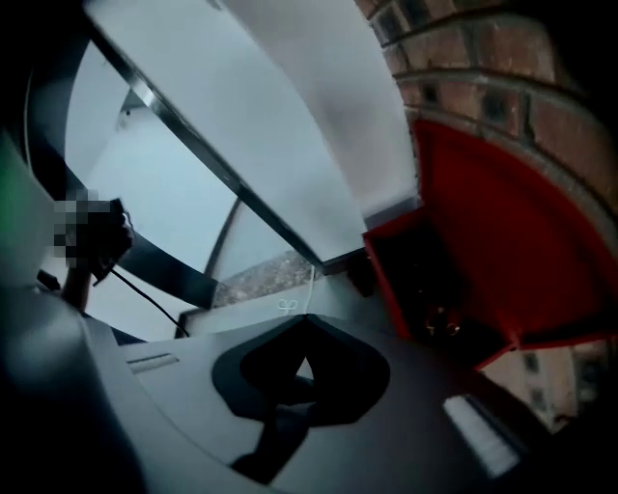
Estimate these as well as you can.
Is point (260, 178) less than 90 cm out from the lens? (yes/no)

yes

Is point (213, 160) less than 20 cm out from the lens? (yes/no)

no

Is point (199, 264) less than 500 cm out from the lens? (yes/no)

yes

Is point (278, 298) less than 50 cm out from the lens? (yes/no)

no

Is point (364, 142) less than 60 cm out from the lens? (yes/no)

yes

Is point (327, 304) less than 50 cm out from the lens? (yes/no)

no

